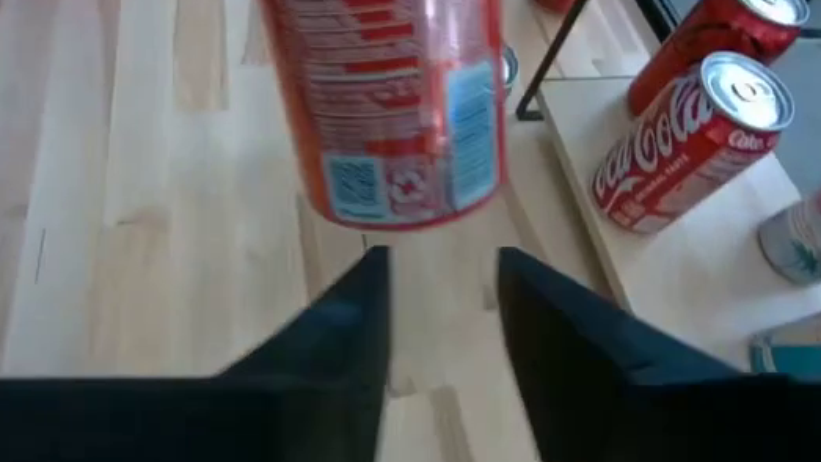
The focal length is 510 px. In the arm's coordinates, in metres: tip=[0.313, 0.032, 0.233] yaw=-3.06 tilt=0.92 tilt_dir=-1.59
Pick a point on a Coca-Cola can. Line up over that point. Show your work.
Coca-Cola can: pixel (713, 124)
Spot straight below the gripper: (374, 423)
Gap right in the image ≈ 0.165 m
Gap up in the image ≈ 0.129 m
Image right, in the arm's axes = (cos(yaw), sin(yaw)) = (cos(-3.06), sin(-3.06)) = (-0.997, -0.082)
Image up, in the arm's axes = (-sin(yaw), cos(yaw)) = (0.082, -0.997)
Move = gap right × image right + gap up × image up = 0.165 × (-0.997, -0.082) + 0.129 × (0.082, -0.997) = (-0.154, -0.142) m
New position = tip + move = (0.313, 0.032) + (-0.154, -0.142) = (0.159, -0.110) m
Length of the move = √((-0.154)² + (-0.142)²) = 0.209 m
Lined up before moving (within 0.02 m)? 0.209 ≥ 0.02, so no
